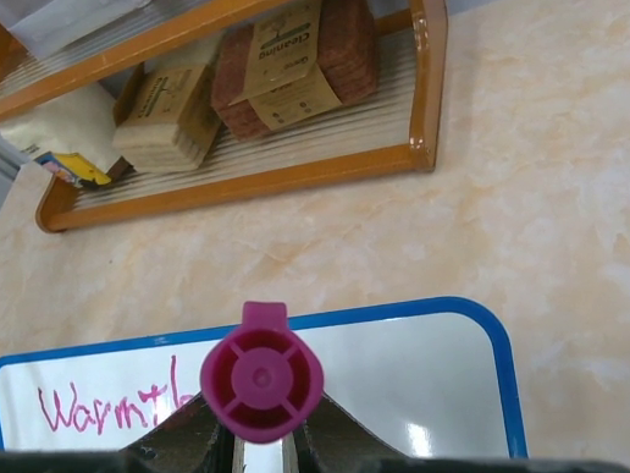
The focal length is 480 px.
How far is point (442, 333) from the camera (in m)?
0.177
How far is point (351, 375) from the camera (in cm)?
19.3
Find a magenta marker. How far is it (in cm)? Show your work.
Position in the image: (261, 377)
Endpoints: (232, 331), (292, 429)
Span in pixels = √((292 - 232)² + (429 - 331)²) = 115 px
Real span ≈ 1.8 cm
Depth = focal length · real span / span in pixels = 480 · 1.8 / 115 = 7.5 cm
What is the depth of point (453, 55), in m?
0.423
